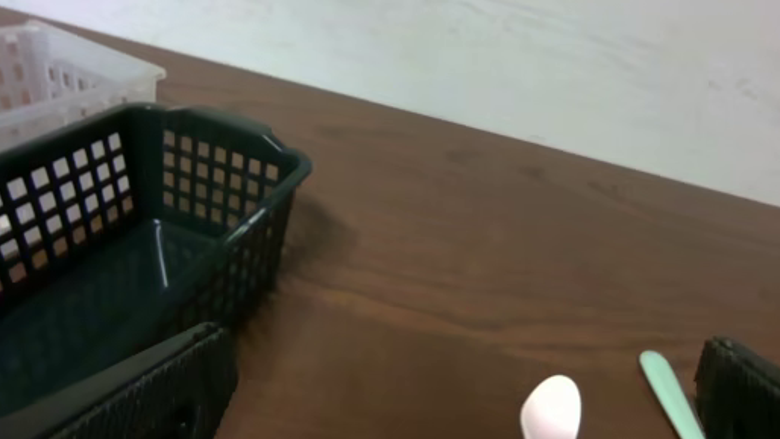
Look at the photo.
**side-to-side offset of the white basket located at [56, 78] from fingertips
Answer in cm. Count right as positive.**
-29

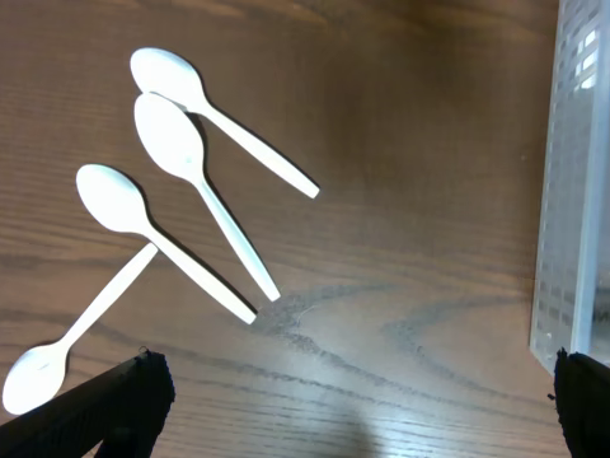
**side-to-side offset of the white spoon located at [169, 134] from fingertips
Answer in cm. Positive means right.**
-13

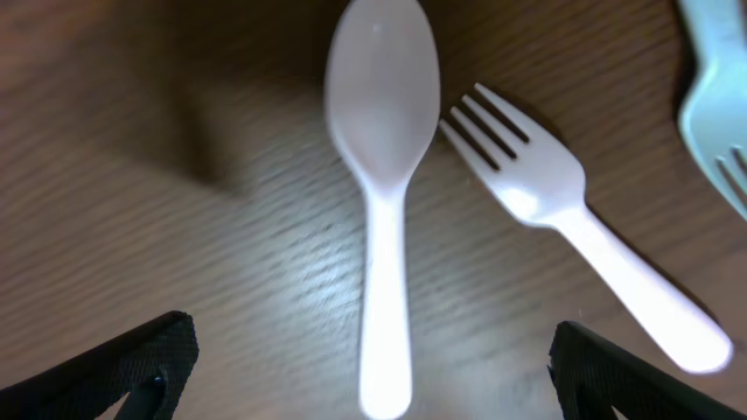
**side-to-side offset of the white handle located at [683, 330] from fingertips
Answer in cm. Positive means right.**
13

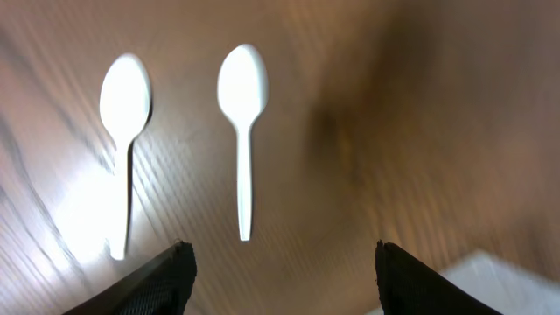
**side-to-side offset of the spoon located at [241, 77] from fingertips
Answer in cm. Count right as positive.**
-3

